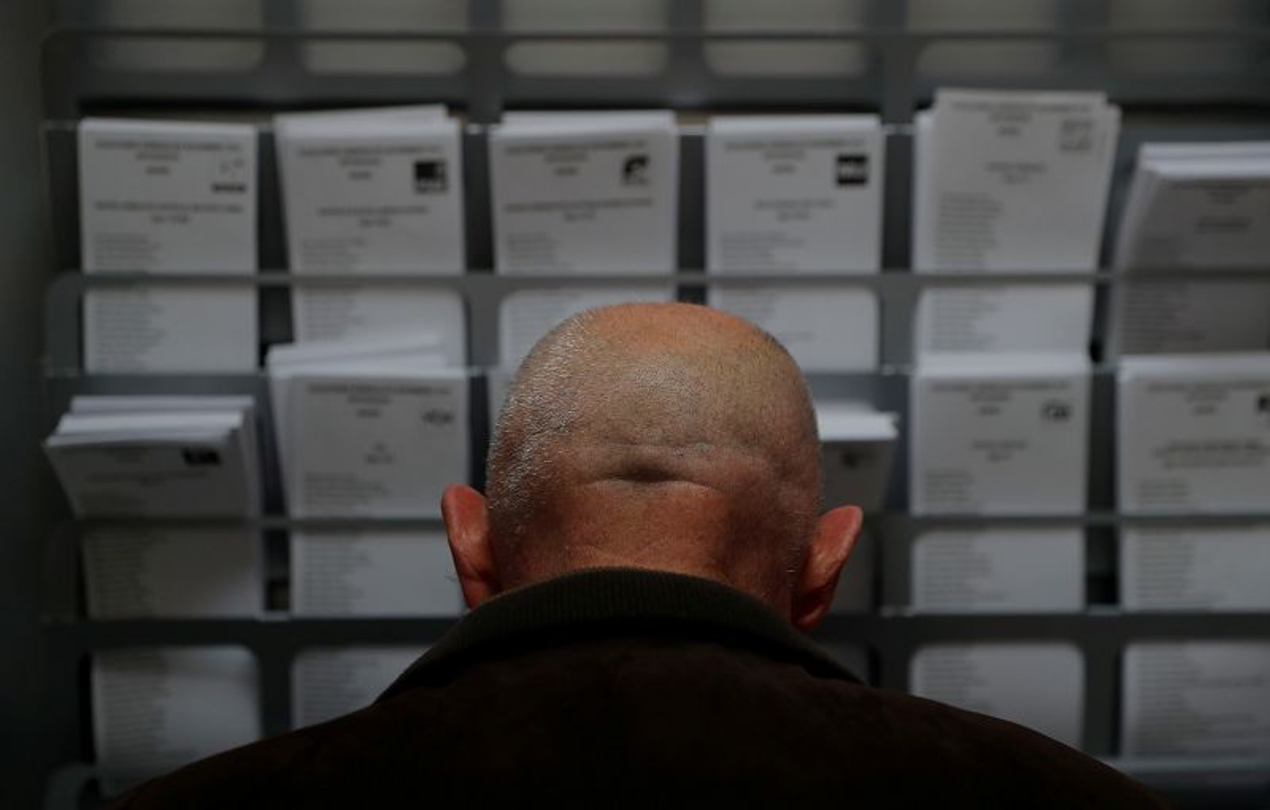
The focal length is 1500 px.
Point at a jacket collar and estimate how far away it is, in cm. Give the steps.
Position in the image: (618, 612)
Endpoints: (380, 698), (851, 674)
Size in pixels = √((851 − 380)² + (698 − 674)²) = 472 px
Real size ≈ 19.3 cm
Depth = focal length × real size ÷ size in pixels = 1500 × 19.3 ÷ 472 = 61.3 cm
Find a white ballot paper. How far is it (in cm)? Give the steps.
Position in the image: (1008, 215)
Endpoints: (992, 348), (1027, 94)
Size in pixels = √((1027 − 992)² + (348 − 94)²) = 256 px
Real size ≈ 16.7 cm
Depth = focal length × real size ÷ size in pixels = 1500 × 16.7 ÷ 256 = 97.9 cm
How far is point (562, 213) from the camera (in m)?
0.960
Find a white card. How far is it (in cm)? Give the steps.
Position in the image: (169, 232)
Endpoints: (162, 121), (175, 369)
Size in pixels = √((175 − 162)² + (369 − 121)²) = 248 px
Real size ≈ 15.9 cm
Depth = focal length × real size ÷ size in pixels = 1500 × 15.9 ÷ 248 = 96.2 cm
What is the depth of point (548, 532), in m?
0.694
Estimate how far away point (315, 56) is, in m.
0.979
